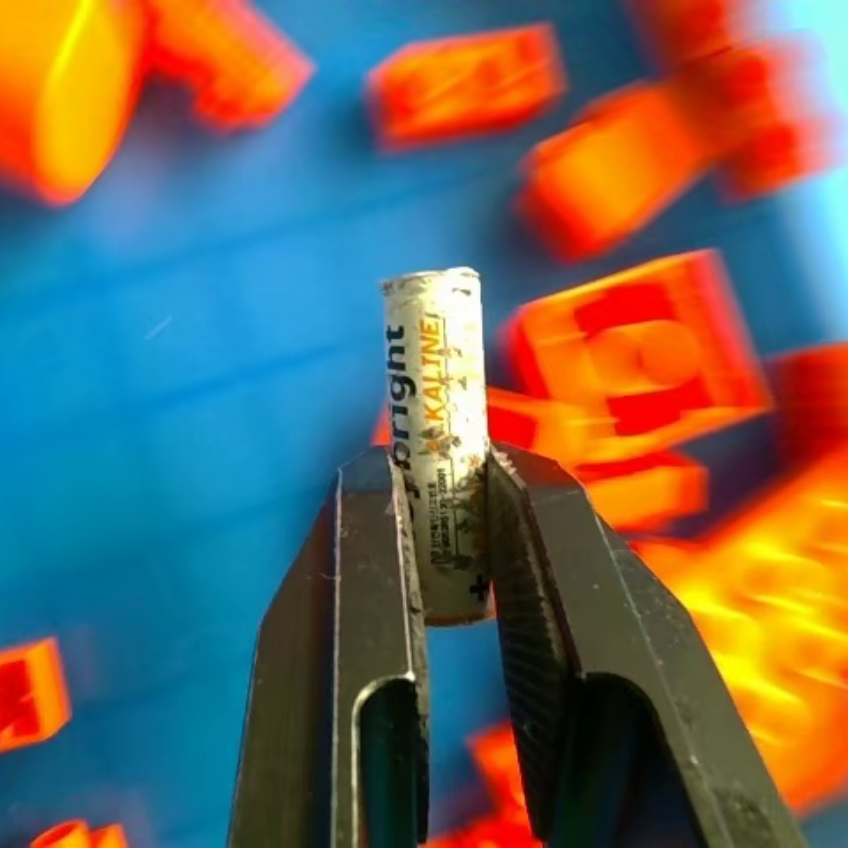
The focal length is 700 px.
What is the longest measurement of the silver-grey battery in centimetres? It measures roughly 5 cm.
